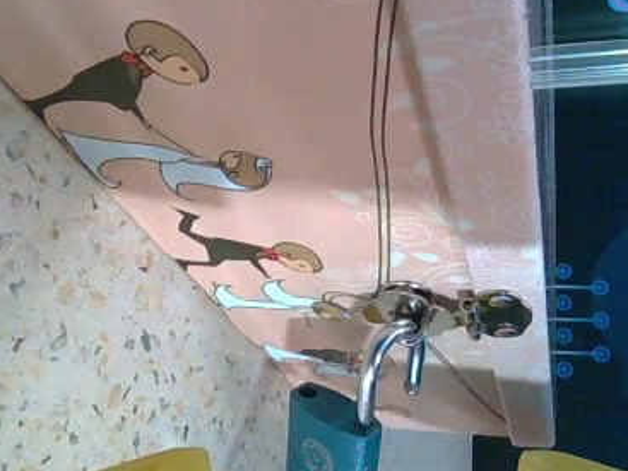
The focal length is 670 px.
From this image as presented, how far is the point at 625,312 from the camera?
27.77 inches

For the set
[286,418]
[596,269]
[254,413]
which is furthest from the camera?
[596,269]

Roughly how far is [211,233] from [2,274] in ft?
0.140

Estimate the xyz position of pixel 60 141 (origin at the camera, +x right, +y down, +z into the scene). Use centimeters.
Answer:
(-4.7, -1.7, 12.7)

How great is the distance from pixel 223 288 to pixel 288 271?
26 mm

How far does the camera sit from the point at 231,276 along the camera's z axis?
0.161m

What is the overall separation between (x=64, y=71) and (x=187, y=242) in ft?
0.175

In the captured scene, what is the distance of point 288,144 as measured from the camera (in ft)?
0.354

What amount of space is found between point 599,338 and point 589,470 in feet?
2.267

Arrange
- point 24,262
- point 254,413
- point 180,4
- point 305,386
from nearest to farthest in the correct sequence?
point 180,4
point 24,262
point 305,386
point 254,413

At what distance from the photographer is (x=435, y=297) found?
0.143m

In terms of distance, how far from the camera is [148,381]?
0.152 m

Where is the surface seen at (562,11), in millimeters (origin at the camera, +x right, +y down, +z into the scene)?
(277, -250, 726)

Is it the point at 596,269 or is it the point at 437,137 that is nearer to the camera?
the point at 437,137

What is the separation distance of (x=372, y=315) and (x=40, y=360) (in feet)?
0.242

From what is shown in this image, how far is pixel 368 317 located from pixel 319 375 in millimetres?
59

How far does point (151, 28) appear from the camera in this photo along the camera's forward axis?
0.092 metres

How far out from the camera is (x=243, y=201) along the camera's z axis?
0.128 meters

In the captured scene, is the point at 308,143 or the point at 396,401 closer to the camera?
the point at 308,143

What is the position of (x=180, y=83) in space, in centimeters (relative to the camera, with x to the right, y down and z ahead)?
(-2.0, -2.3, 10.1)

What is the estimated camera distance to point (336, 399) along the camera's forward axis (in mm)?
160

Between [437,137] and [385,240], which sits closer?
[437,137]

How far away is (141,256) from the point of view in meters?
0.150
